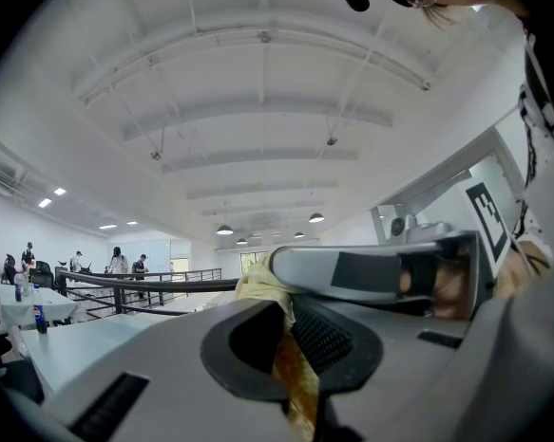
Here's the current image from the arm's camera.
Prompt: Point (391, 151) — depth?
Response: 8.1 feet.

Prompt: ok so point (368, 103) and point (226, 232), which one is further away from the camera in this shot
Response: Point (226, 232).

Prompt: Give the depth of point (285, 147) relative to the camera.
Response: 10.8 feet.

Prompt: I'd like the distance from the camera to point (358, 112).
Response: 7.0 feet.

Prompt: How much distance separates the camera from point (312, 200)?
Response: 19.0 feet.

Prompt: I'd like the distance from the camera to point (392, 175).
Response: 8.5 feet.

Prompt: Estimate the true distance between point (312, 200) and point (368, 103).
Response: 13.4 feet.

